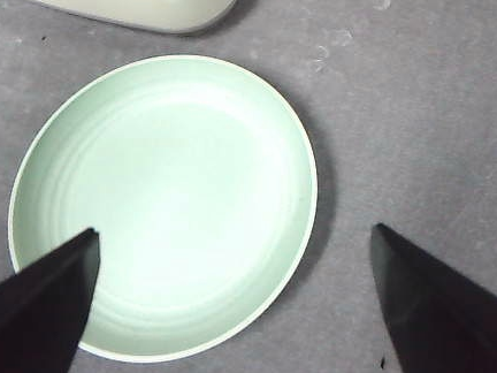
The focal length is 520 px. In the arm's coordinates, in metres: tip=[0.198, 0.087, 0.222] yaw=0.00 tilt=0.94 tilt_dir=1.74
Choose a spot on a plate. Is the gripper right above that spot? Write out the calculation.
Plate: pixel (162, 202)
Spot straight below the gripper: (311, 356)
Error right in the picture ≈ -0.092 m
Error up in the picture ≈ 0.094 m
Picture right, in the arm's axes = (cos(yaw), sin(yaw)) = (cos(0.00), sin(0.00)) = (1.000, 0.000)
Picture up, in the arm's axes = (-sin(yaw), cos(yaw)) = (0.000, 1.000)
Move = error right * picture right + error up * picture up = -0.092 * (1.000, 0.000) + 0.094 * (0.000, 1.000) = (-0.092, 0.094) m
Goal = tip + move = (0.198, 0.087) + (-0.092, 0.094) = (0.106, 0.181) m
Length of the move = sqrt((-0.092)^2 + 0.094^2) = 0.132 m
Lined up (within 0.02 m)? 0.132 >= 0.02, so no
